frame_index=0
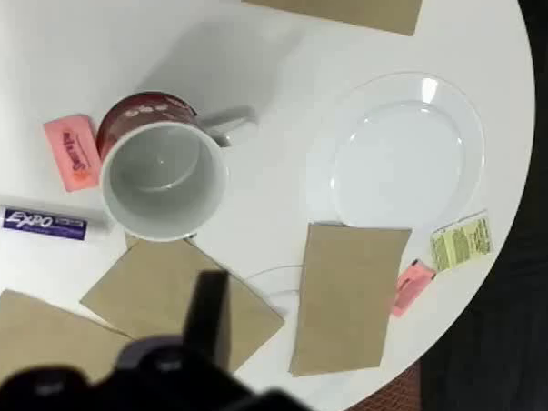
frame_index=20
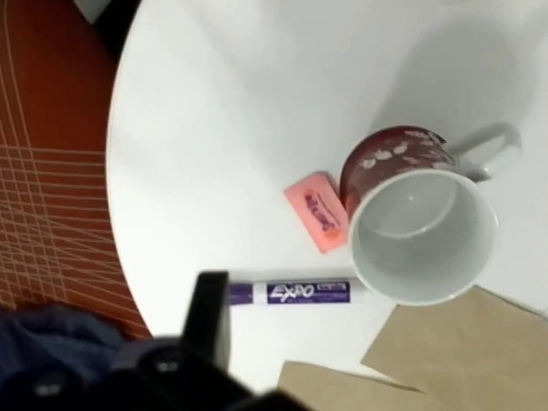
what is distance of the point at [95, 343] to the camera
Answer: ~0.859 m.
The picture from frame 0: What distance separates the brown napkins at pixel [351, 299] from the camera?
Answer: ~0.685 m.
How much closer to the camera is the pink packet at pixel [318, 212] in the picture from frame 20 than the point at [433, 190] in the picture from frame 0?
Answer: 0.167 m.
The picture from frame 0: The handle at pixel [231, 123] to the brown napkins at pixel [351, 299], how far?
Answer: ~0.247 m.
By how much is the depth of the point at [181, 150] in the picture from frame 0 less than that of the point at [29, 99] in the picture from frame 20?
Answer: 0.178 m.
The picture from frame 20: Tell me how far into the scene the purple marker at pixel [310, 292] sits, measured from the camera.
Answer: ~0.514 m.
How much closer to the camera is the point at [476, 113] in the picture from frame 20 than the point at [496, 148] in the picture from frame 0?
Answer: 0.192 m.
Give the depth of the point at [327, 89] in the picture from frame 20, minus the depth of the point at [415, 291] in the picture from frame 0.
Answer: -0.242 m.
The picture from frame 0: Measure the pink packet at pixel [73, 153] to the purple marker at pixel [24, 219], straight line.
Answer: ~0.068 m.
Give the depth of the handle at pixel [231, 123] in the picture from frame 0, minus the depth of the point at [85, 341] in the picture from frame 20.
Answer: -0.319 m.
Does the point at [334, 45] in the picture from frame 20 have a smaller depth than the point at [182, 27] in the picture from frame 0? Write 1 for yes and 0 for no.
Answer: 1
